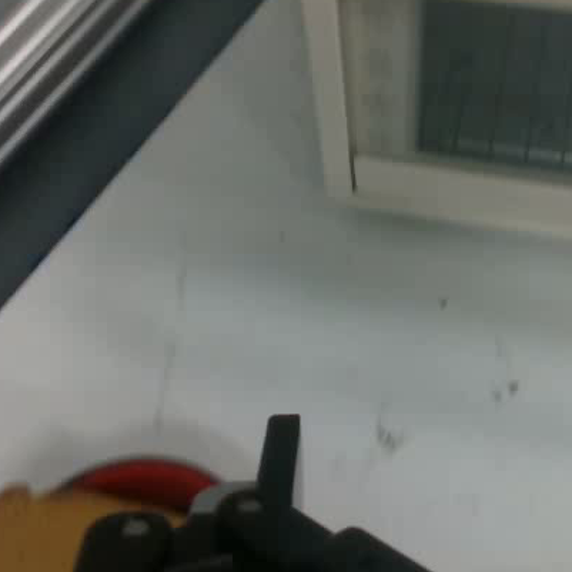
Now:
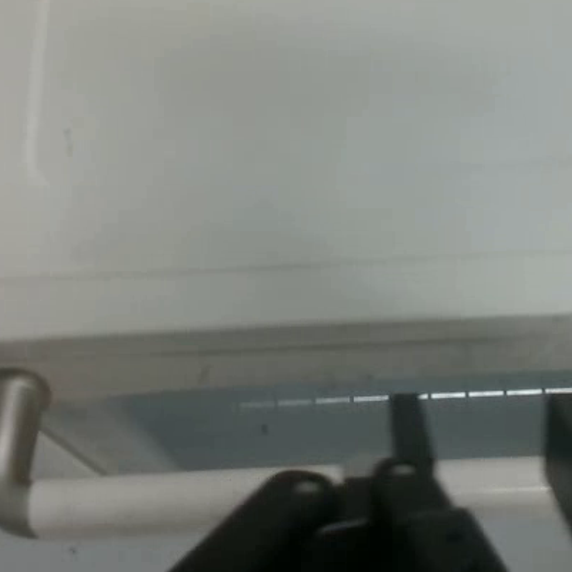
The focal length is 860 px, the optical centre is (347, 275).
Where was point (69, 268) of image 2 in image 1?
out of view
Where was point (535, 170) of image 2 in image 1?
out of view
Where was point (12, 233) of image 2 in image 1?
out of view
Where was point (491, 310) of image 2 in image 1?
out of view
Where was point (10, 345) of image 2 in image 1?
out of view
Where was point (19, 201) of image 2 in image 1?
out of view
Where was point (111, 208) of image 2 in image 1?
out of view
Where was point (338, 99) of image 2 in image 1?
out of view
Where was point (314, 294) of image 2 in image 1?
out of view
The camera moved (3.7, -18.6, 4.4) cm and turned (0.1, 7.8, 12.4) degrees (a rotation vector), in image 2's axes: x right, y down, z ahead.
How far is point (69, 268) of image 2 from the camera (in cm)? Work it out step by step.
Match in image 1: out of view, so can't triangulate
Depth ≈ 28.2 cm
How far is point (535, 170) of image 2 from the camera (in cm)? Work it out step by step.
Match in image 1: out of view, so can't triangulate
Depth ≈ 28.8 cm
